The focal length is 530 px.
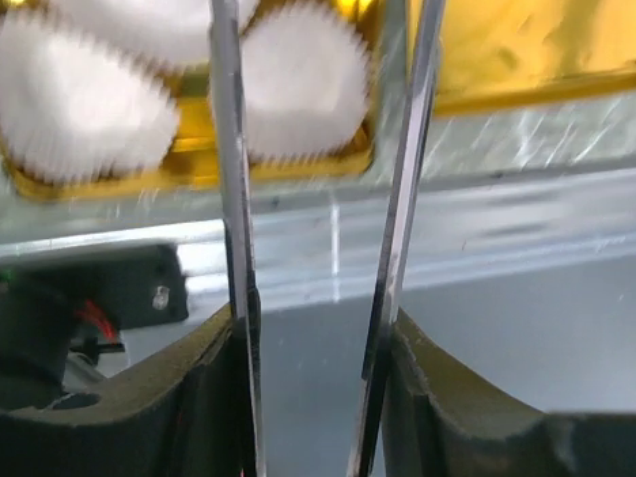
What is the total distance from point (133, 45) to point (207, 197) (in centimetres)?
11.2

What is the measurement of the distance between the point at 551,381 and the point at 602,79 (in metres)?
0.348

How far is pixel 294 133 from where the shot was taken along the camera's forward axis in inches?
10.93

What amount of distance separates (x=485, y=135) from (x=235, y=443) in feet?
0.901

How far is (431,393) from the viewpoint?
0.263 ft

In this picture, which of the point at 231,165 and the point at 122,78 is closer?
the point at 231,165

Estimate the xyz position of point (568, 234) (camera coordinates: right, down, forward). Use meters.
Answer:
(0.196, -0.003, 0.407)

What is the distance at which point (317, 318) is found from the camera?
417 mm

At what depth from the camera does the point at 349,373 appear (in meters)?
0.471

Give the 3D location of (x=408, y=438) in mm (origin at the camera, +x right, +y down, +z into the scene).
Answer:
(13, 30, 78)

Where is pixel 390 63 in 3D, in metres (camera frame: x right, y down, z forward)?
(0.040, -0.096, 0.291)

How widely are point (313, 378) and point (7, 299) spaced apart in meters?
0.250

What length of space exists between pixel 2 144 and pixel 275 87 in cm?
12.5

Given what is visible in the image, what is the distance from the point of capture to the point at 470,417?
0.067 m

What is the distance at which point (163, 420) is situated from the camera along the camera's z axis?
69mm

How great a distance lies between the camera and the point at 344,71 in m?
0.266

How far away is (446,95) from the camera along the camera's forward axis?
1.004ft

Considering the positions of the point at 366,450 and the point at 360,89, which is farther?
the point at 360,89

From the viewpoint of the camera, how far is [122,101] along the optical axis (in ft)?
0.813

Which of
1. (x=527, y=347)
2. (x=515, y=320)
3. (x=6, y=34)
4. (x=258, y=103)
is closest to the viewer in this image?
(x=6, y=34)

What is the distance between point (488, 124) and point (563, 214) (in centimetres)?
11.4

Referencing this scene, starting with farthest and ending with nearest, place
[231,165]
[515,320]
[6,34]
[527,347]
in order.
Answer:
1. [527,347]
2. [515,320]
3. [6,34]
4. [231,165]

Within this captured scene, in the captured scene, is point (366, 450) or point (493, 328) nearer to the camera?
point (366, 450)
